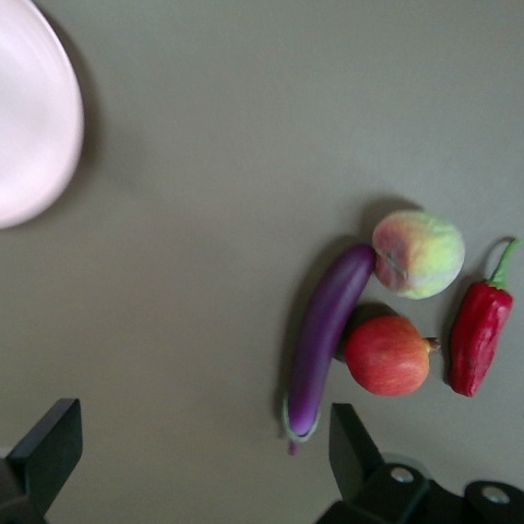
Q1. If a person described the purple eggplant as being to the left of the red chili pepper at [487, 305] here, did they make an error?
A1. no

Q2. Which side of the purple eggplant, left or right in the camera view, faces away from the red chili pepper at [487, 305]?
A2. left

